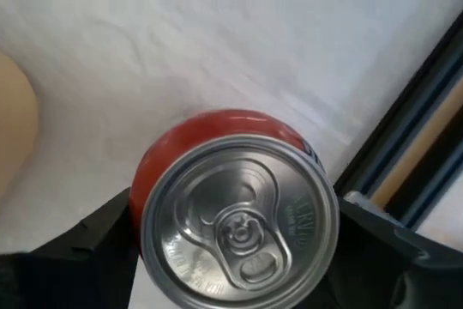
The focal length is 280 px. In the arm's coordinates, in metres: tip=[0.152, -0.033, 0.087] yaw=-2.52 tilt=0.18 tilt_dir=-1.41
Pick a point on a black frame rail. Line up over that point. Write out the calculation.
Black frame rail: pixel (417, 129)
Where the gripper would land: (237, 203)
Error right in the image ~ 0.164 m
Error up in the image ~ 0.018 m
Image right, in the arm's axes = (cos(yaw), sin(yaw)) = (cos(-2.52), sin(-2.52)) = (-0.813, -0.582)
Image up, in the arm's axes = (-sin(yaw), cos(yaw)) = (0.582, -0.813)
Move = error right * image right + error up * image up = 0.164 * (-0.813, -0.582) + 0.018 * (0.582, -0.813) = (-0.123, -0.110) m
Goal = tip + move = (0.152, -0.033) + (-0.123, -0.110) = (0.029, -0.143) m
Distance to move = sqrt((-0.123)**2 + (-0.110)**2) = 0.165 m
Already lined up (within 0.02 m)? 0.165 >= 0.02, so no
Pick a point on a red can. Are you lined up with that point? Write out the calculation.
Red can: pixel (236, 227)
Where the gripper would land: (237, 203)
Error right in the image ~ -0.006 m
Error up in the image ~ 0.004 m
Image right, in the arm's axes = (cos(yaw), sin(yaw)) = (cos(-2.52), sin(-2.52)) = (-0.813, -0.582)
Image up, in the arm's axes = (-sin(yaw), cos(yaw)) = (0.582, -0.813)
Move = error right * image right + error up * image up = -0.006 * (-0.813, -0.582) + 0.004 * (0.582, -0.813) = (0.007, 0.000) m
Goal = tip + move = (0.152, -0.033) + (0.007, 0.000) = (0.159, -0.033) m
Distance to move = sqrt(0.007**2 + 0.000**2) = 0.007 m
Lined up (within 0.02 m)? 0.007 < 0.02, so yes
